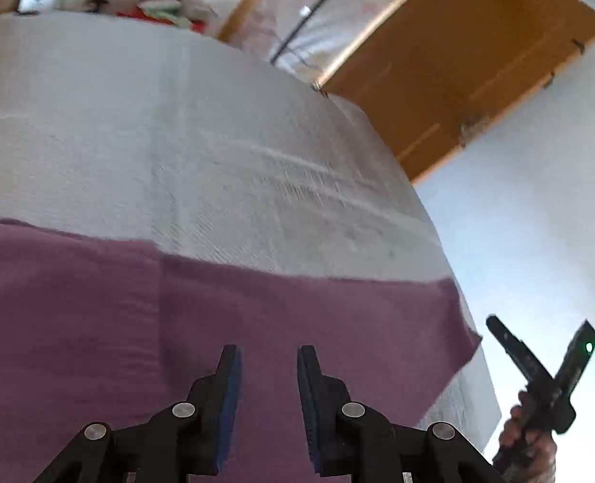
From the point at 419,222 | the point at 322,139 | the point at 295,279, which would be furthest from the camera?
the point at 419,222

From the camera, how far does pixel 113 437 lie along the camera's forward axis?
5.6 centimetres

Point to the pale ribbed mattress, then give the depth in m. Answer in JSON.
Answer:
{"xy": [159, 129], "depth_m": 0.234}

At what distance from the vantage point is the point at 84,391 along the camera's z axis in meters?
0.10

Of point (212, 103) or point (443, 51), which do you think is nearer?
point (212, 103)

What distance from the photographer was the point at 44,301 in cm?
10.4

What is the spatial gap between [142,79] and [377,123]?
1383 millimetres

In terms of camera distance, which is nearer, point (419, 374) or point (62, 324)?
point (62, 324)

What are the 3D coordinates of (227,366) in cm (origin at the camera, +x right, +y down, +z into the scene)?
(-2.5, 4.4, 9.6)

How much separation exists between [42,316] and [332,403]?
0.14 meters

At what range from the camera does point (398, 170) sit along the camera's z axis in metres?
0.59

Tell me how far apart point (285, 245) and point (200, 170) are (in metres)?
0.10

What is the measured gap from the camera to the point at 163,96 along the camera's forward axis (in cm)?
26.4

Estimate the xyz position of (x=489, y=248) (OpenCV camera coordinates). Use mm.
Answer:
(885, 6, 1156)

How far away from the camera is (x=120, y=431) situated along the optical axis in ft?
0.20

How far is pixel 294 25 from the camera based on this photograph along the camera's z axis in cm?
142.6

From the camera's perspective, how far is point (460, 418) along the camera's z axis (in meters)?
0.29

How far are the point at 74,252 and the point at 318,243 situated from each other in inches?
8.15
